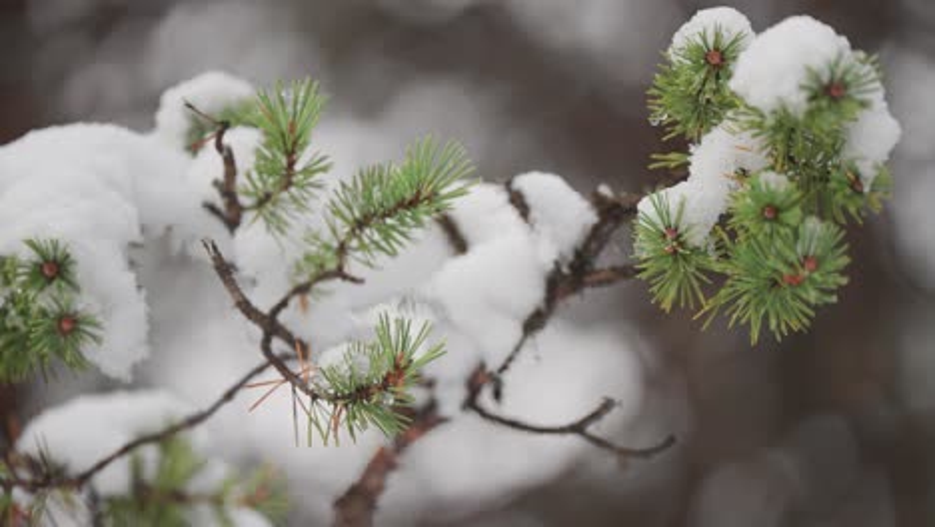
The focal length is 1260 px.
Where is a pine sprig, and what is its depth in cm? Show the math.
Position in the image: (764, 196)
Endpoints: (732, 324), (800, 20)
Apparent size = sqrt((800 - 732)^2 + (324 - 20)^2) = 312 px
Real size: about 12.9 cm
Distance from the camera = focal length * real size / apparent size = 1260 * 12.9 / 312 = 52.1 cm
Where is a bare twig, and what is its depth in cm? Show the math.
Position in the image: (138, 442)
Endpoints: (4, 486), (270, 366)
Apparent size = sqrt((270 - 4)^2 + (486 - 366)^2) = 292 px
Real size: about 14.2 cm
Distance from the camera = focal length * real size / apparent size = 1260 * 14.2 / 292 = 61.3 cm
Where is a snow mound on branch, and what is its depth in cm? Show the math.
Position in the image: (490, 278)
Endpoints: (458, 384), (500, 186)
Apparent size = sqrt((500 - 458)^2 + (384 - 186)^2) = 202 px
Real size: about 10.6 cm
Distance from the camera = focal length * real size / apparent size = 1260 * 10.6 / 202 = 66.1 cm
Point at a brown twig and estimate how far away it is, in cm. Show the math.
Position in the image: (556, 430)
Endpoints: (468, 396), (668, 448)
Apparent size = sqrt((668 - 468)^2 + (448 - 396)^2) = 207 px
Real size: about 10.8 cm
Distance from the camera = focal length * real size / apparent size = 1260 * 10.8 / 207 = 65.7 cm
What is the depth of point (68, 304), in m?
0.570
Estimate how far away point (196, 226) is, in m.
0.664
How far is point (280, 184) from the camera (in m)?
0.603
